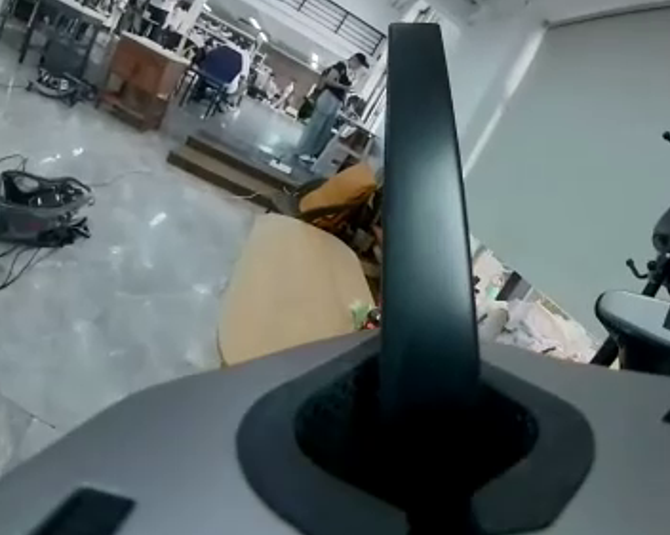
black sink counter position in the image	not in view
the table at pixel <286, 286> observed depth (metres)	0.99
